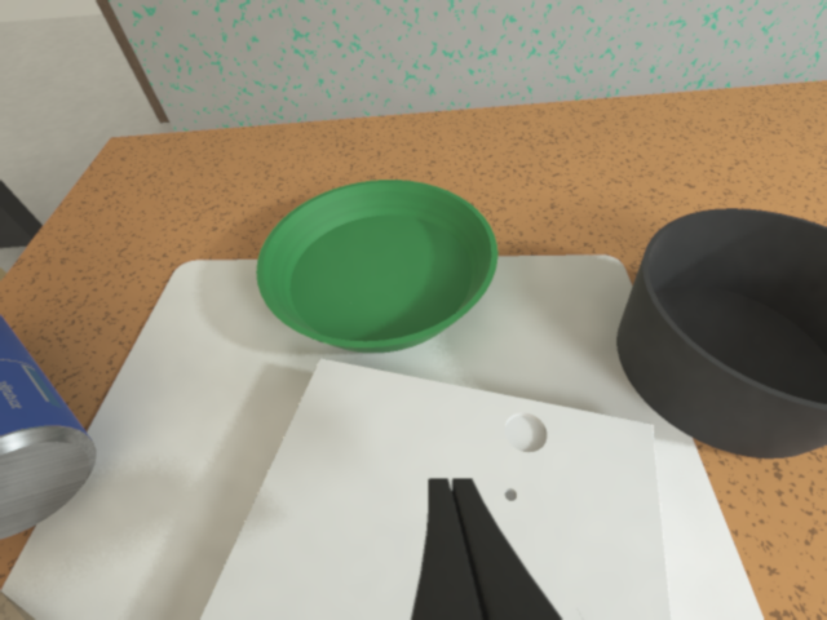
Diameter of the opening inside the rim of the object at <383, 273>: 0.129 m
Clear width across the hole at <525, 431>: 0.017 m
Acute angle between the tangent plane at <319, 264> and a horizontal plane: 0 deg
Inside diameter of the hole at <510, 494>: 0.005 m
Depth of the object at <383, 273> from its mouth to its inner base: 0.019 m
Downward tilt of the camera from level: 51 deg
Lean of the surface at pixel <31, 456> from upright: 0 deg
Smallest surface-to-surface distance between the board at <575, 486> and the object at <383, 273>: 0.007 m
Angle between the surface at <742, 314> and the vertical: 90 deg
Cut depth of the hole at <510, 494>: 0.003 m
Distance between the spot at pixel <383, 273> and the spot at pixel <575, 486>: 0.153 m
